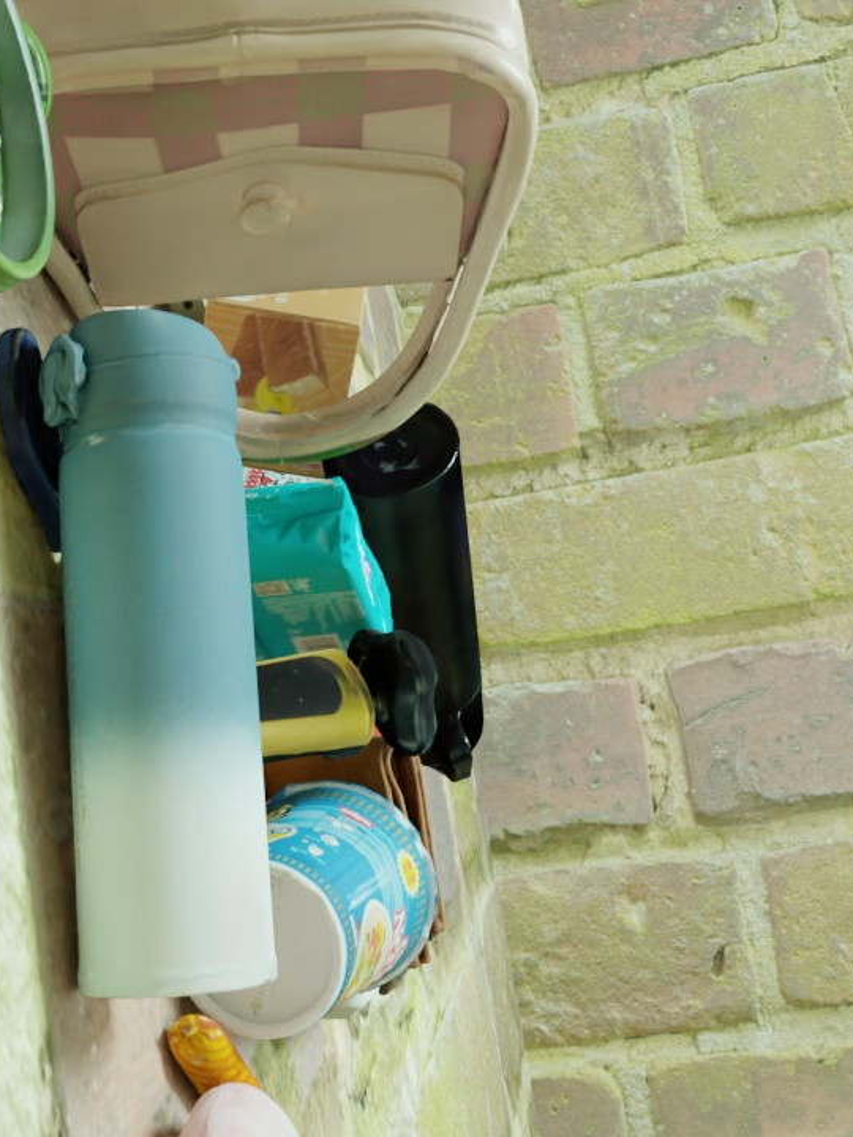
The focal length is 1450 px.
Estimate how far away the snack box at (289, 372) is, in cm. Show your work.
Opposite edges: (205, 325), (361, 325)
Actual size across the view ≈ 8.1 cm
Size in pixels = 361 − 205 = 156 px
Distance = focal length × actual size / size in pixels = 1450 × 8.1 / 156 = 75.3 cm
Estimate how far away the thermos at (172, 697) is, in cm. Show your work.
Opposite edges: (138, 311), (177, 997)
Actual size across the view ≈ 22.5 cm
Size in pixels = √((177 − 138)² + (997 − 311)²) = 687 px
Distance = focal length × actual size / size in pixels = 1450 × 22.5 / 687 = 47.5 cm
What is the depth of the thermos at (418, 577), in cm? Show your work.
Opposite edges: (356, 450), (466, 778)
Actual size across the view ≈ 18.6 cm
Size in pixels = √((466 − 356)² + (778 − 450)²) = 346 px
Distance = focal length × actual size / size in pixels = 1450 × 18.6 / 346 = 77.9 cm
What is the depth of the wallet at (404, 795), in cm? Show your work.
Opposite edges: (263, 765), (431, 963)
Actual size across the view ≈ 12.7 cm
Size in pixels = √((431 − 263)² + (963 − 765)²) = 260 px
Distance = focal length × actual size / size in pixels = 1450 × 12.7 / 260 = 70.8 cm
